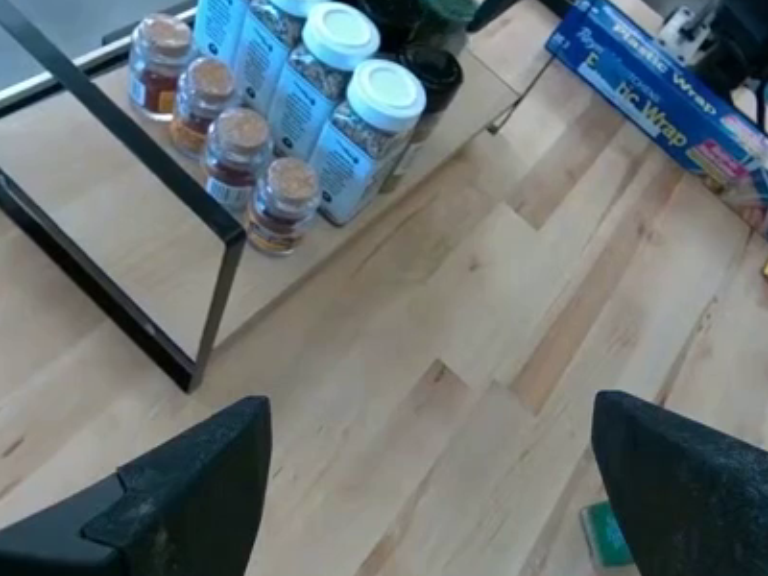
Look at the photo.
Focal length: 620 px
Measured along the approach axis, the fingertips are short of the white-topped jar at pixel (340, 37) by 11.8in.
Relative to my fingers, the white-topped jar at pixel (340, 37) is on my left.
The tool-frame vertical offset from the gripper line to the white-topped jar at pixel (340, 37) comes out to 3.2in up.
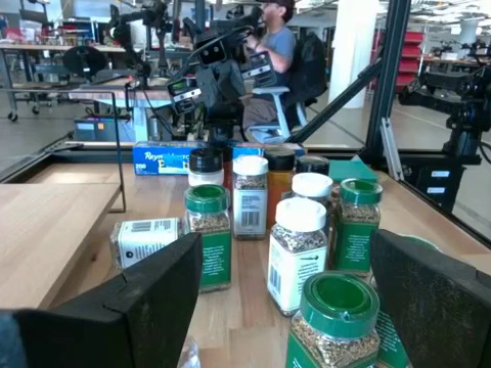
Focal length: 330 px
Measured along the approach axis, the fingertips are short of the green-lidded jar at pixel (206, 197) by 7.8in.
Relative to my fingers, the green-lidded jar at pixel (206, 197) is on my left.
